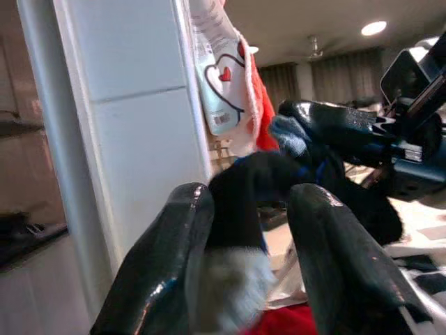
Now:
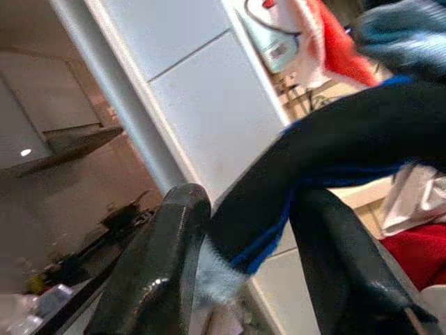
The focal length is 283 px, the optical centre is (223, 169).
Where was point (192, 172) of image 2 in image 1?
[107, 202]
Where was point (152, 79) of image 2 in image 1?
[96, 102]
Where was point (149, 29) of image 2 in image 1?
[110, 57]
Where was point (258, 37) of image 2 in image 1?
[208, 100]
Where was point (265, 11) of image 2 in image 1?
[220, 83]
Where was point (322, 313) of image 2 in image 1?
on the gripper
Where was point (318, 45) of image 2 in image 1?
[255, 125]
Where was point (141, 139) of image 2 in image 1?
[64, 155]
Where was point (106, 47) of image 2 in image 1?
[60, 55]
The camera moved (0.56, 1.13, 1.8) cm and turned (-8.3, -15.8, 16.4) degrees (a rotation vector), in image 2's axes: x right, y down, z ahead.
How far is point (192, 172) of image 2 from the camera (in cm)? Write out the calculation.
Match in image 1: (107, 202)
Lens distortion: small
Corrected for the turn = (107, 202) rotated by (8.3, 15.8, -16.4) degrees = (198, 179)
Parallax in y = 179 - 172 = 7 px, too small to triangulate
Depth: about 37.0 cm
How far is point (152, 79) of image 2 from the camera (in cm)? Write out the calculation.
Match in image 1: (96, 102)
Lens distortion: small
Corrected for the turn = (96, 102) rotated by (8.3, 15.8, -16.4) degrees = (160, 92)
Parallax in y = 92 - 79 = 13 px
Pixels from centre = 92 - 169 = -77 px
Depth = (focal length * move down - pixels from centre * move ahead) / parallax = (283 * 1.13 - (-77) * 1.8) / 13 = (319.79 - (-138.6)) / 13 = 458.39 / 13 = 35.3 cm
